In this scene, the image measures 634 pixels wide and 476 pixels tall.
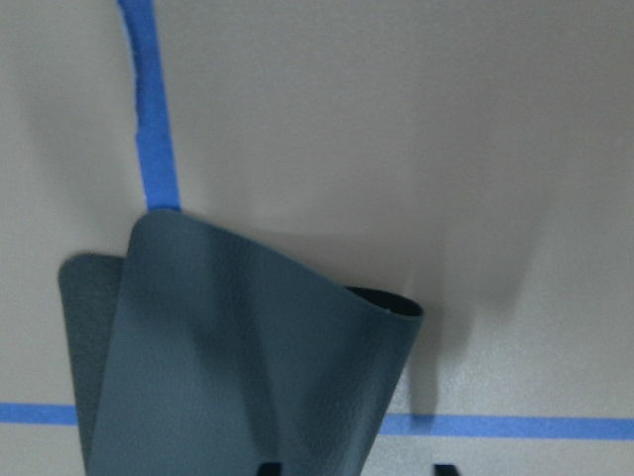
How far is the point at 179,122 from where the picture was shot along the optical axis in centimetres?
12.4

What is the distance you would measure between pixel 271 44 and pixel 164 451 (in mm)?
142

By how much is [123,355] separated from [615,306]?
0.158 meters

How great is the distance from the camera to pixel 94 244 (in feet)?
0.464

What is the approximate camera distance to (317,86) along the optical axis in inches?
4.66

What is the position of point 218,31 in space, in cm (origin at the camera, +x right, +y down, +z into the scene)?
(-2.5, -5.1, 11.4)

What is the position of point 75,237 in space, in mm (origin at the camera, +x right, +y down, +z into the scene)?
(-74, 0, 141)

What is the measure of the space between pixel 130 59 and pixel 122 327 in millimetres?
83

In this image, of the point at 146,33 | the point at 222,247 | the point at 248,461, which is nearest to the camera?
the point at 146,33

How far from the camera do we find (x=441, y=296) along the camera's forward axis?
0.468 feet

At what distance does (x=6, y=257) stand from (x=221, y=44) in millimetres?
97

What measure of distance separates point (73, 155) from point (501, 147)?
119 mm

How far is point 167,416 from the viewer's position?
159 millimetres

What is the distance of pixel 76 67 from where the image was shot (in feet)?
0.392

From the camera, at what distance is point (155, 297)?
0.143m

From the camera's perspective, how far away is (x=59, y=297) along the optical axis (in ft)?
0.493

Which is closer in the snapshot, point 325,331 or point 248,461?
point 325,331

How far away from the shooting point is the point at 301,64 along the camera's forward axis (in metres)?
0.116

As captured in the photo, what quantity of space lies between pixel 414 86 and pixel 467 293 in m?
0.065

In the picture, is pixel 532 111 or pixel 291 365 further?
pixel 291 365

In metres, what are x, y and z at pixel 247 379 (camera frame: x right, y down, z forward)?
(-0.023, 0.046, 0.148)

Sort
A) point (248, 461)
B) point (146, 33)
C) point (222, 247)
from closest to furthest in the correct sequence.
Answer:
point (146, 33) < point (222, 247) < point (248, 461)
